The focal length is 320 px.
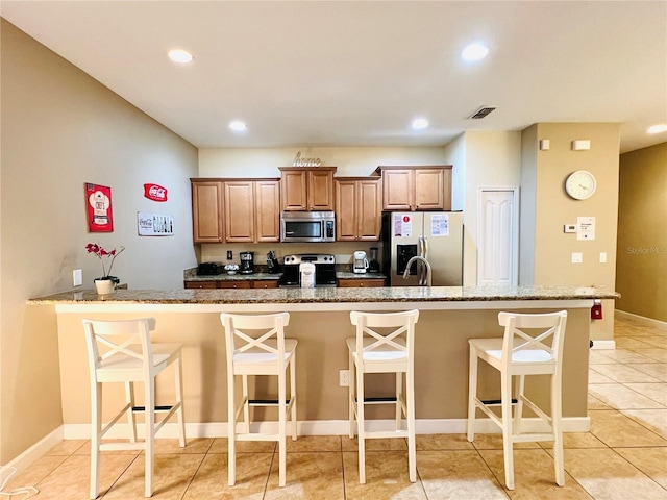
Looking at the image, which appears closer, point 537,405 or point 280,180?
point 537,405

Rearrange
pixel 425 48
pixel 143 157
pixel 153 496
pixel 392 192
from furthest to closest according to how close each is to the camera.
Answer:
pixel 392 192 → pixel 143 157 → pixel 425 48 → pixel 153 496

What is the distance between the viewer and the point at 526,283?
13.1 feet

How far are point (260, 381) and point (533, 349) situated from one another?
1868mm

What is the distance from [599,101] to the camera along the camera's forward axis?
312 cm

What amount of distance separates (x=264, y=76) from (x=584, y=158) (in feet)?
12.3

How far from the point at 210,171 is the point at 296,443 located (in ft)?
12.9

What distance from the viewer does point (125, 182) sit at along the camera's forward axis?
9.83 feet

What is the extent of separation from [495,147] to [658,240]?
295 cm

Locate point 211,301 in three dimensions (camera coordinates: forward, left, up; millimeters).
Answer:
(2131, 814, -343)

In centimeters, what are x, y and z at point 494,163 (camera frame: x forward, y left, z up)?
(409, -205, 111)

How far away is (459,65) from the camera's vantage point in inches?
94.4

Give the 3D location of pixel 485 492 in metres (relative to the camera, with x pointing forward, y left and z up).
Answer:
(1.80, -0.85, -1.36)

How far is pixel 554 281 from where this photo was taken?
389cm

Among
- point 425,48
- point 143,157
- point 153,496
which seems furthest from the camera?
point 143,157

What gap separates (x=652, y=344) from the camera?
13.5 feet

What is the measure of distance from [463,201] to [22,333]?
14.3ft

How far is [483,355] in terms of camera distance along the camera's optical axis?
6.86ft

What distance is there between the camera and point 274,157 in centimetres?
480

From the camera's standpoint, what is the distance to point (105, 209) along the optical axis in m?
2.72

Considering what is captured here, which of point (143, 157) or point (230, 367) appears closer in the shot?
point (230, 367)

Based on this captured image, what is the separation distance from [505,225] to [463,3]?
3076mm

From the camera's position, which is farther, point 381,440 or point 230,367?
point 381,440
